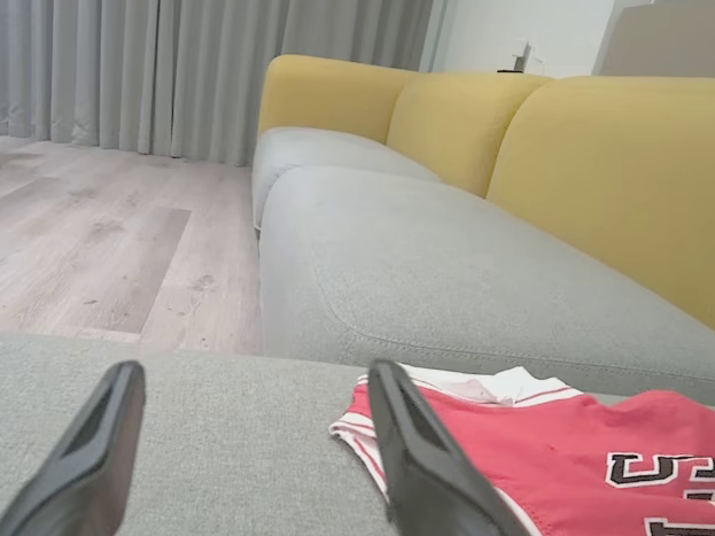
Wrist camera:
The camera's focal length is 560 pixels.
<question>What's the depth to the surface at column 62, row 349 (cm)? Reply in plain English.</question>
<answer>37.6cm.</answer>
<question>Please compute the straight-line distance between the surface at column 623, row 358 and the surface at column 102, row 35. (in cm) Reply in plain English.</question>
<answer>My estimate is 350.4cm.</answer>
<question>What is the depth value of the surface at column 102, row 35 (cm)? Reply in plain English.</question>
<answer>Maybe 327.9cm.</answer>
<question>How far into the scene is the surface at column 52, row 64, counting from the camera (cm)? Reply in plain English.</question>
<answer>I'd say 325.5cm.</answer>
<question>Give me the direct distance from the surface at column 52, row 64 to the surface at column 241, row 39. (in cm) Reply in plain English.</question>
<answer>Approximately 115.3cm.</answer>
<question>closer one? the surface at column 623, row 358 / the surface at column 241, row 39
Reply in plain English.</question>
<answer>The surface at column 623, row 358, it seems.</answer>
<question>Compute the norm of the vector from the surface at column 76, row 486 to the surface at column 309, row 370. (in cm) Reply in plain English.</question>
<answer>Around 34.8cm.</answer>
